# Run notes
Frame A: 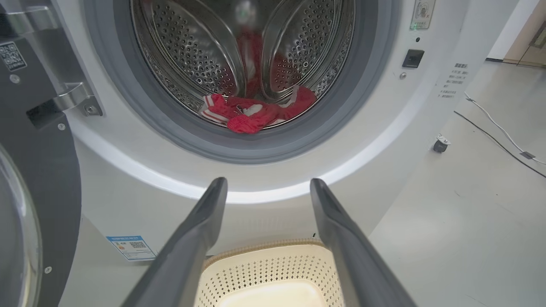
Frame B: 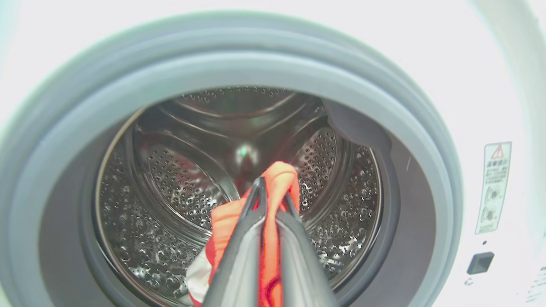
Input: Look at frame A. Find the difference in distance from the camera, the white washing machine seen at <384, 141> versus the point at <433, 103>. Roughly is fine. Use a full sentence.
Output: Along the viewing axis, the white washing machine seen at <384, 141> lies beyond the point at <433, 103> by 41 mm.
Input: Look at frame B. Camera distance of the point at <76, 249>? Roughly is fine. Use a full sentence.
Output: The range from the camera to the point at <76, 249> is 155 mm.
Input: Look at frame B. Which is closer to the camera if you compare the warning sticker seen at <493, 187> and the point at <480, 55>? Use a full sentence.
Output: Between the warning sticker seen at <493, 187> and the point at <480, 55>, the one that comes first in depth is the point at <480, 55>.
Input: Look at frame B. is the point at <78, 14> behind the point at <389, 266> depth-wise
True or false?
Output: False.
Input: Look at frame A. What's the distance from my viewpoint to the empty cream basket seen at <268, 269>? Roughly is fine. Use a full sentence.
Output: From where the picture was taken, the empty cream basket seen at <268, 269> is about 409 mm away.
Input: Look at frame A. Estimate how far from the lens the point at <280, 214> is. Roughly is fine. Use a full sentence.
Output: The estimated depth of the point at <280, 214> from the camera is 383 mm.
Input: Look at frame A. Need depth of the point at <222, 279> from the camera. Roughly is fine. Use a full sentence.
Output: The distance between the lens and the point at <222, 279> is 385 mm.
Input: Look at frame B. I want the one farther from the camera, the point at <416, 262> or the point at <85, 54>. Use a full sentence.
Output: Between the point at <85, 54> and the point at <416, 262>, the one that lies farther from the camera is the point at <416, 262>.
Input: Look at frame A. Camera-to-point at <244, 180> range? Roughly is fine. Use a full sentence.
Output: The camera sees the point at <244, 180> at a depth of 341 mm.
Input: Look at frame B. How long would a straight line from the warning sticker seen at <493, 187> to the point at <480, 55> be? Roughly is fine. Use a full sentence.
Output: The estimated distance from the point at <480, 55> to the warning sticker seen at <493, 187> is 85 mm.
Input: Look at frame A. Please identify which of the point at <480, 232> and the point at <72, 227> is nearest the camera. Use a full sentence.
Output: Between the point at <480, 232> and the point at <72, 227>, the one that comes first in depth is the point at <72, 227>.
